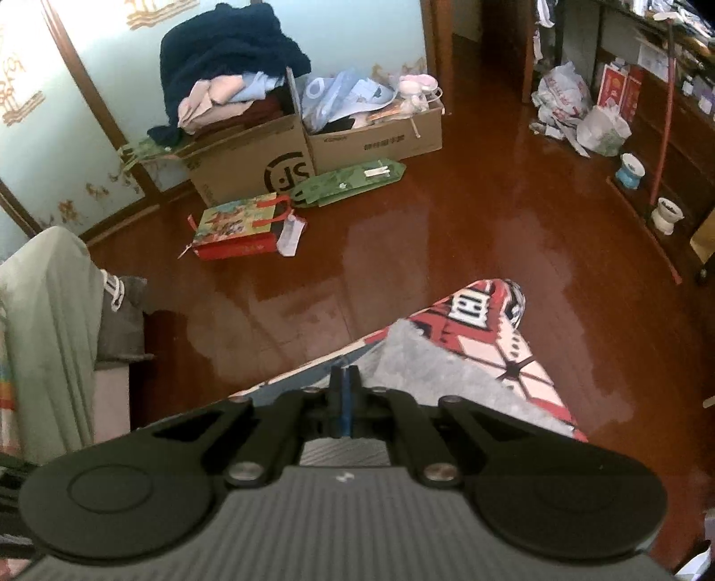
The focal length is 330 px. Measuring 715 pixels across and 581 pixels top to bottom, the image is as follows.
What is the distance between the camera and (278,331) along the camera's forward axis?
929mm

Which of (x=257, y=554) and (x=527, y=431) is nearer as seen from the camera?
(x=257, y=554)

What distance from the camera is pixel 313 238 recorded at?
108.7 cm

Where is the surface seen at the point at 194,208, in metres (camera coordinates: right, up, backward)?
(-0.659, 0.374, -1.318)

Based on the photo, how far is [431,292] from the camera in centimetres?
91.7

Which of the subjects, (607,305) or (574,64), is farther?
(574,64)

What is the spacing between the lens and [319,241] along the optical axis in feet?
3.532

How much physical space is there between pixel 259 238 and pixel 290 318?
283 mm

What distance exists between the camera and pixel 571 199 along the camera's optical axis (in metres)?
1.006

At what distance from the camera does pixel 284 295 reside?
0.992m

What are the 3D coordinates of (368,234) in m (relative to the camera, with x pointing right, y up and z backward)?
(0.078, 0.193, -1.059)

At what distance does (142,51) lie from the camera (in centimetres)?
80.5

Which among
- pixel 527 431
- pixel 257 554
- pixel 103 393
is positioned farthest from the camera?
pixel 103 393

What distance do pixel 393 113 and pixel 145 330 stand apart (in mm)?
1153

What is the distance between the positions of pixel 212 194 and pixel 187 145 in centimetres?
22.3

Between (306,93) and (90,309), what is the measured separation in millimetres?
1008

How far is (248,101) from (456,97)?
120.0cm

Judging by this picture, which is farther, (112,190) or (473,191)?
(112,190)

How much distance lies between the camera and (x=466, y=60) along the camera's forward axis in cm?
181.0

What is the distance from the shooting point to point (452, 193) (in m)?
1.102

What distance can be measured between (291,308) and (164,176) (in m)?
0.958

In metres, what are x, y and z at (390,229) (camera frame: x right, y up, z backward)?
(0.149, 0.211, -1.056)

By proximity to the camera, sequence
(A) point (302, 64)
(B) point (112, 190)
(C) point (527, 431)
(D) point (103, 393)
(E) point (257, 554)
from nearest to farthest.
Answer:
(E) point (257, 554) < (C) point (527, 431) < (D) point (103, 393) < (A) point (302, 64) < (B) point (112, 190)
